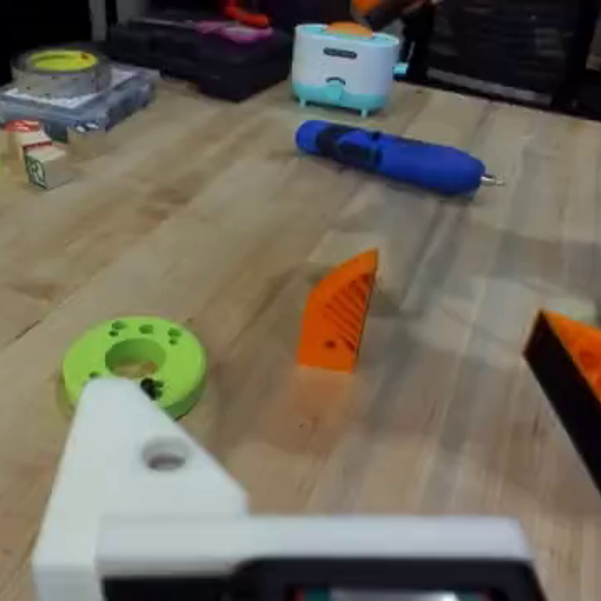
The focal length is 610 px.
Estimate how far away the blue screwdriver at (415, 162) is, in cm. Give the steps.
Real size ≈ 23.3 cm
Edges: (296, 132), (502, 184)
Size in the image = √((502 - 296)² + (184 - 132)²) = 212 px
Depth = focal length · real size / size in the image = 610 · 23.3 / 212 = 67.0 cm
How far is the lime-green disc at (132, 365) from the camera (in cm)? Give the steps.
Real size ≈ 8.8 cm
Edges: (64, 361), (206, 370)
Size in the image = √((206 - 64)² + (370 - 361)²) = 142 px
Depth = focal length · real size / size in the image = 610 · 8.8 / 142 = 37.8 cm
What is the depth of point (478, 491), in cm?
34.3
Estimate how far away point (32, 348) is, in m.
0.41
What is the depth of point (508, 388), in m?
0.41
